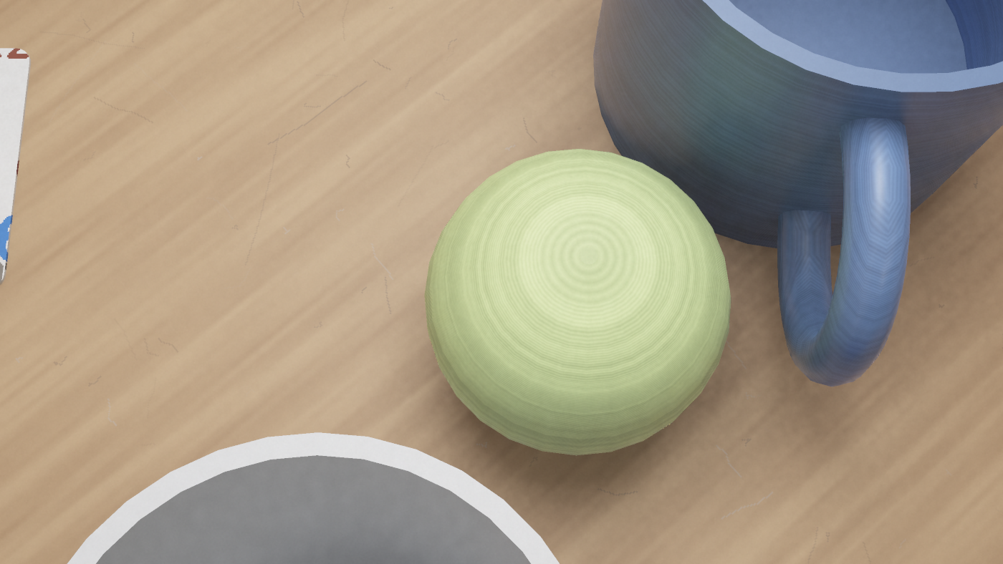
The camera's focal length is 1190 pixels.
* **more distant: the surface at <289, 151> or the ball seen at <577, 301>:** the surface at <289, 151>
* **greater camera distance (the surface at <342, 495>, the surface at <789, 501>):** the surface at <789, 501>
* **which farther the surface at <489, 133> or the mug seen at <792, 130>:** the surface at <489, 133>
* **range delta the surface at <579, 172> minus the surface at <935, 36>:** -2 in
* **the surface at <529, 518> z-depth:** 9 in
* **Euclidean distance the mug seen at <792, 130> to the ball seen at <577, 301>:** 2 in
